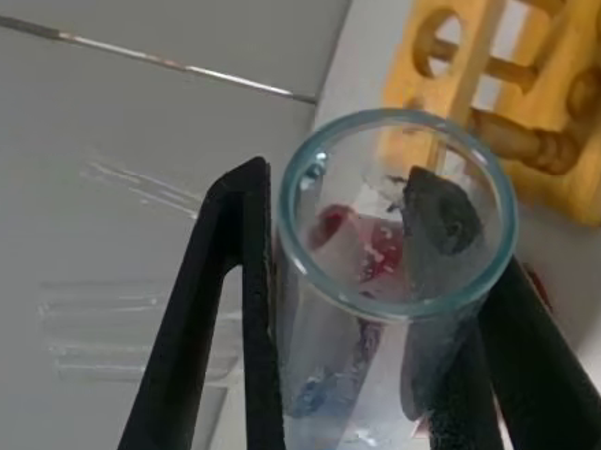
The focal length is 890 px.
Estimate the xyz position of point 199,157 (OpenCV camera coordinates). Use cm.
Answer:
(-5.6, -3.7, 48.5)

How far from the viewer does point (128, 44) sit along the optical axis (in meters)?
0.44

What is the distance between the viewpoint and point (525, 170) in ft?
1.12

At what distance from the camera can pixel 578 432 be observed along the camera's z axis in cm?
8.6

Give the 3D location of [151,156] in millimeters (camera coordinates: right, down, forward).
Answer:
(-81, -37, 471)

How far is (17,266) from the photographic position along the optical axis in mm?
455

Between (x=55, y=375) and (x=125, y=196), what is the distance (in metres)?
0.11

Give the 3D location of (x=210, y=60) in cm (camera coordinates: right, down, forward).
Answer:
(-4.8, -8.7, 46.7)

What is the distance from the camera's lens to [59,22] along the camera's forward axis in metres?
0.42

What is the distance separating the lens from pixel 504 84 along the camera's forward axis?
359 mm

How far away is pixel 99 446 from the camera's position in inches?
20.54

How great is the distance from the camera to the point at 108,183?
1.523ft

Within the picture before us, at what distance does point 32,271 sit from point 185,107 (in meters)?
0.12

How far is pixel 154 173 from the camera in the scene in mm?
476
